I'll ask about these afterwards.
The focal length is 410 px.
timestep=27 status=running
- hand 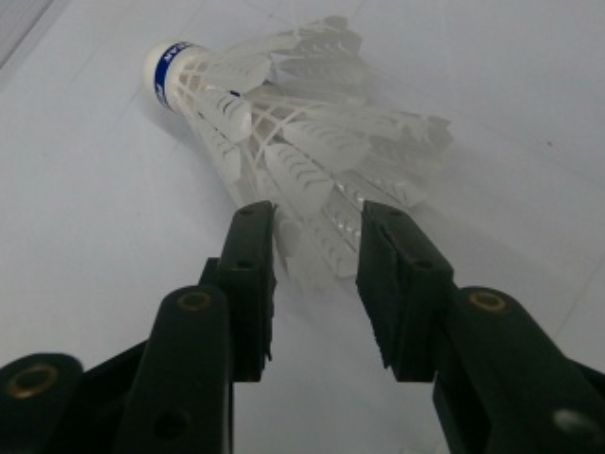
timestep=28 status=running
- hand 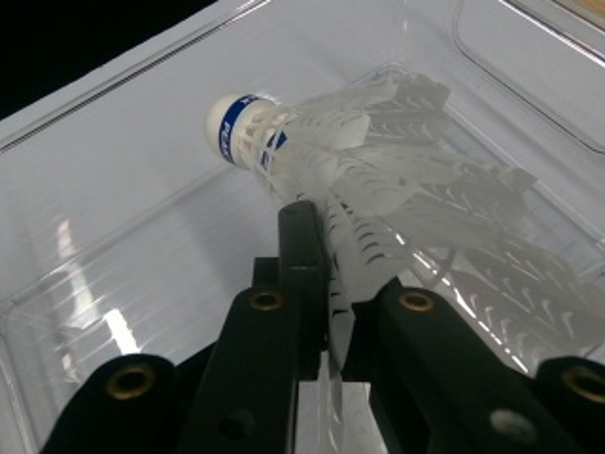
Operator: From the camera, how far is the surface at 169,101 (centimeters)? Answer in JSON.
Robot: {"estimate_cm": 24.6}
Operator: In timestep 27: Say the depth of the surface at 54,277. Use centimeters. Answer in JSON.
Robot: {"estimate_cm": 15.9}
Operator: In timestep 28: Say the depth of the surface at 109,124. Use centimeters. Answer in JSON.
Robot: {"estimate_cm": 24.2}
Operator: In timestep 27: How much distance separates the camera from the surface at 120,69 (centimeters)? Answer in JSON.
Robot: {"estimate_cm": 17.4}
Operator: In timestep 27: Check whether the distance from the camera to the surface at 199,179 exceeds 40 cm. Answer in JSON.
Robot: {"estimate": false}
